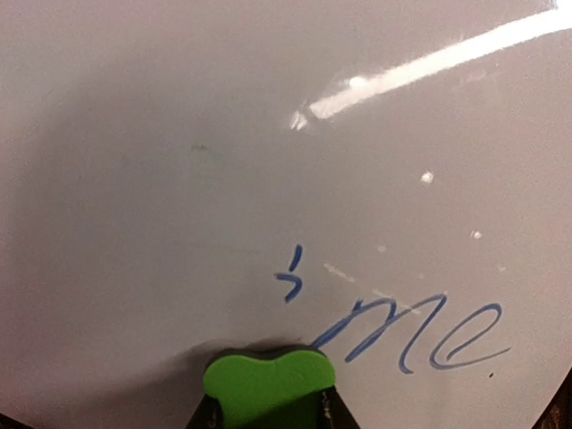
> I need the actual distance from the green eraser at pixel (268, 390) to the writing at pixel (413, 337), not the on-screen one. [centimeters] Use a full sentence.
The green eraser at pixel (268, 390) and the writing at pixel (413, 337) are 4.9 cm apart.
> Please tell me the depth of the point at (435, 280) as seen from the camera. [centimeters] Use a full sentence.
The camera is separated from the point at (435, 280) by 9.7 cm.
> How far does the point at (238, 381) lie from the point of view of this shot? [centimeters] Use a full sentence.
The point at (238, 381) has a depth from the camera of 8.3 cm.
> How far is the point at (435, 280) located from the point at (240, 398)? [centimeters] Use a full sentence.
As the crow flies, the point at (435, 280) to the point at (240, 398) is 6.5 cm.
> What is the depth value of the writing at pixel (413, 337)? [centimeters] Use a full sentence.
The estimated depth of the writing at pixel (413, 337) from the camera is 10.0 cm.
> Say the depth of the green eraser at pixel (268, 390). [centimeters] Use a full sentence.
The scene depth at the green eraser at pixel (268, 390) is 8.3 cm.
